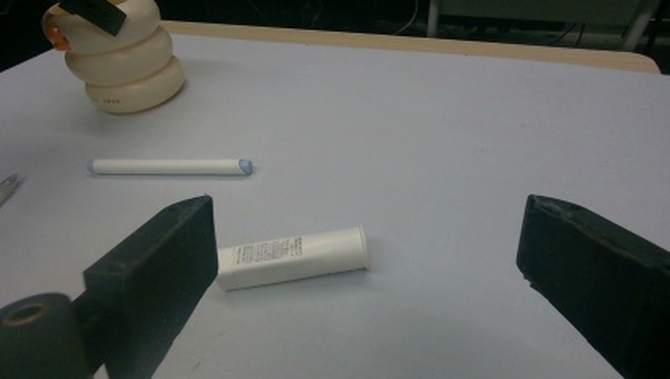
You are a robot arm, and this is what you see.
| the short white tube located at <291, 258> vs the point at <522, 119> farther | the point at <522, 119> |
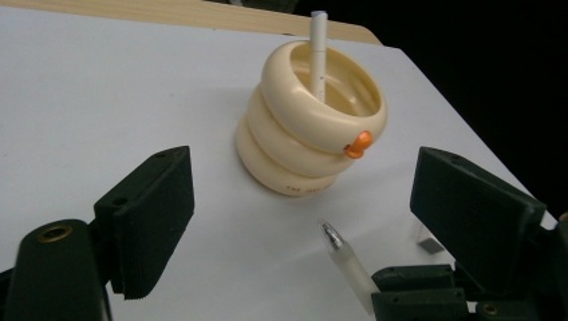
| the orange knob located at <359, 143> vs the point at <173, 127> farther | the point at <173, 127> |
